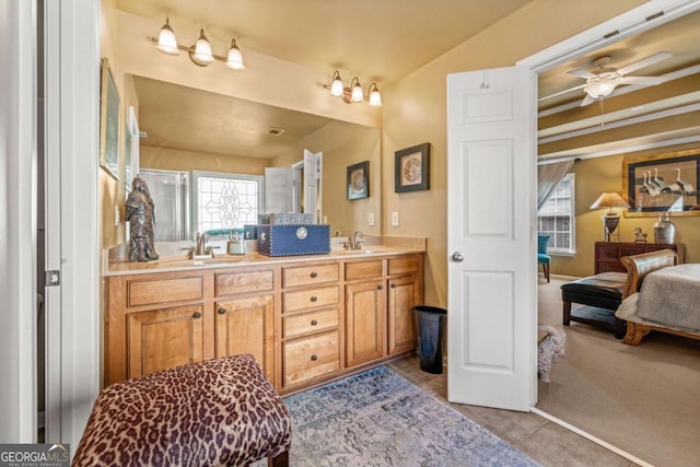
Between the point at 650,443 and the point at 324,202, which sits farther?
the point at 324,202

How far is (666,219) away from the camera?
4.53m

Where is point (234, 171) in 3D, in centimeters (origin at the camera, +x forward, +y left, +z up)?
(225, 86, 46)

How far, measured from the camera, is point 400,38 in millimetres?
2170

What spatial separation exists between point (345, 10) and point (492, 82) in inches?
39.7

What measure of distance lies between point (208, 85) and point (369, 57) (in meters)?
1.23

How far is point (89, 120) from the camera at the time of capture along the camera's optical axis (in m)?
1.19

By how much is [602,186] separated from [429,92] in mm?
4776

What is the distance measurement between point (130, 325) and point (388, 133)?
243 centimetres

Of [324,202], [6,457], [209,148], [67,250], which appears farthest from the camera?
[324,202]

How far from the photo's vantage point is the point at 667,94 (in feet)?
10.5

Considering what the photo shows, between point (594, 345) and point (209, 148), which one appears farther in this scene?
point (594, 345)

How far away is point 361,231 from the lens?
2.91 metres

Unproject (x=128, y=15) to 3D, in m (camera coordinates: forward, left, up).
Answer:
(1.85, 1.36, 1.33)

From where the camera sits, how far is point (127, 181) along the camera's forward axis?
1.91m

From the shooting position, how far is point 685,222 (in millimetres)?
4438

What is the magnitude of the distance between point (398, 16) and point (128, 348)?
2412mm

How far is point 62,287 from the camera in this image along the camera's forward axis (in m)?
1.16

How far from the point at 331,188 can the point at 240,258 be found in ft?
3.75

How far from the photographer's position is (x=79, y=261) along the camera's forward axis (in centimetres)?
117

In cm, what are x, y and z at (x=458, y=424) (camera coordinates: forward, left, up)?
(165, -59, -105)

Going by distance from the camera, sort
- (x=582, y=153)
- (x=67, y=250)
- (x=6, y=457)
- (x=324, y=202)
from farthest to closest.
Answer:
(x=582, y=153), (x=324, y=202), (x=67, y=250), (x=6, y=457)

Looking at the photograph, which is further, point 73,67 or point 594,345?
point 594,345
